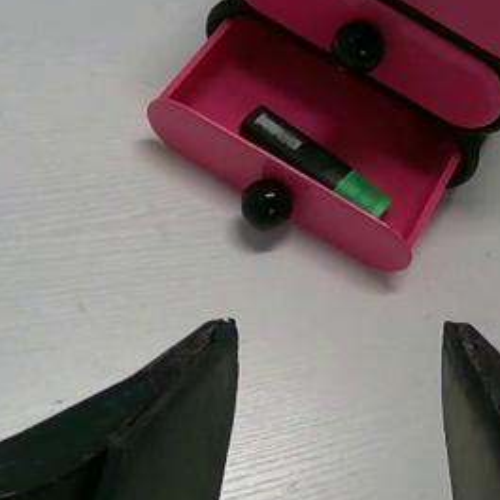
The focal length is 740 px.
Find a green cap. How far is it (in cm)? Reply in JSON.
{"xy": [353, 189], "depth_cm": 45.5}
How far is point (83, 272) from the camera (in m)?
0.40
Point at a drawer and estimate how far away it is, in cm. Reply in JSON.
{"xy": [366, 34], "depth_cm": 41.4}
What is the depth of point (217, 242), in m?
0.44
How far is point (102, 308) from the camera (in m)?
0.39
